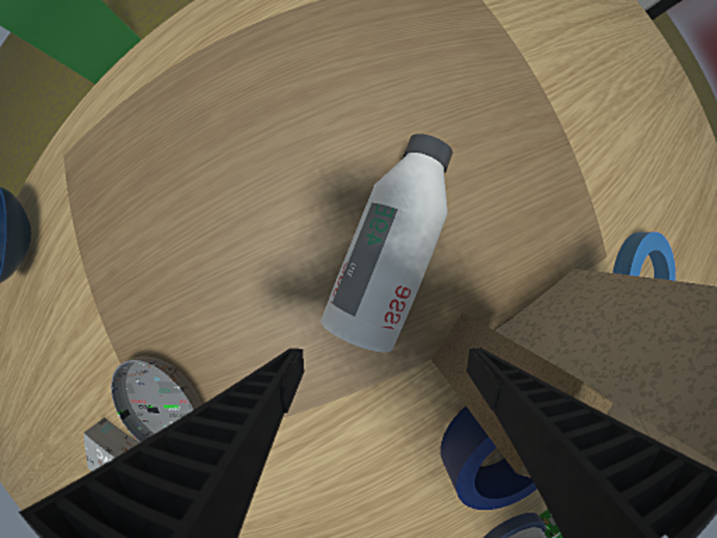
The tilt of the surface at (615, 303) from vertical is 0 deg.
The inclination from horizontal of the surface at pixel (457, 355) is 90 deg.
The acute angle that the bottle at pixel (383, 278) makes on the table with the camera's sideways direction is 68 deg.
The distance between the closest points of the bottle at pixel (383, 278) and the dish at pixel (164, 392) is 128mm.
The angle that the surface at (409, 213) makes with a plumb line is 87 deg.
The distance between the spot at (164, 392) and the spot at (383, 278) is 217mm.
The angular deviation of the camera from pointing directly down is 4 deg.
